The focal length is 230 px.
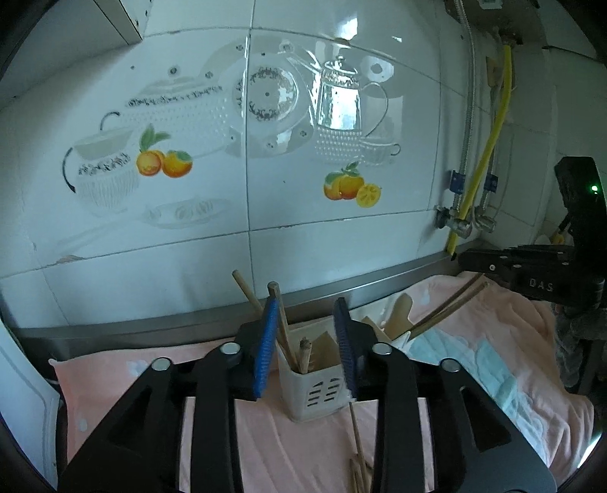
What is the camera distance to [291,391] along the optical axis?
0.227 meters

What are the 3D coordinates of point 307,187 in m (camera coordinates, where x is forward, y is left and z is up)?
(0.289, -0.002, 0.073)

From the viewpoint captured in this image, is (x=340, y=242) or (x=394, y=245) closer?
(x=340, y=242)

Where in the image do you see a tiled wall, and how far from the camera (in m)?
[266, 151], 0.249 m

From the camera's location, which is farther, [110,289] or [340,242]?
[340,242]

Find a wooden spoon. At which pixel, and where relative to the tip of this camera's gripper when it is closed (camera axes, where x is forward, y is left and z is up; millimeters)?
(398, 315), offset (182, -136, -67)

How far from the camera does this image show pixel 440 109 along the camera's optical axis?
0.316 m

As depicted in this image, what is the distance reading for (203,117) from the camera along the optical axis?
0.665 ft

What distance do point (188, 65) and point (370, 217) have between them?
0.326m

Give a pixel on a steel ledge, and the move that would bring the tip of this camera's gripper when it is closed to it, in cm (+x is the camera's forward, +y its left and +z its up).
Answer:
(189, 325), offset (15.1, 16.1, -7.7)

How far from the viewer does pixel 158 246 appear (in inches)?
9.46

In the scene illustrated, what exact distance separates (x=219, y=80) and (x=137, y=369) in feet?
1.324

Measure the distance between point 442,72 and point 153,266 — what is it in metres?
0.559

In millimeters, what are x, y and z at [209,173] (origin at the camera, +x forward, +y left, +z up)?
(233, 105, 79)

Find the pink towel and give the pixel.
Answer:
[273,447]

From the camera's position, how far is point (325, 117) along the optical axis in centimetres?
25.5

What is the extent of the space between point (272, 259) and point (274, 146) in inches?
5.84

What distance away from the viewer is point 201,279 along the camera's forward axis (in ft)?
0.929

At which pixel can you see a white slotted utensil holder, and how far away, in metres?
(316, 390), 0.222 metres

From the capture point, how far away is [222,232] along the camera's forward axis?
0.269 m

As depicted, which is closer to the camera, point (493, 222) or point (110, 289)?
point (110, 289)

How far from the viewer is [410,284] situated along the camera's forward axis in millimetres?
435
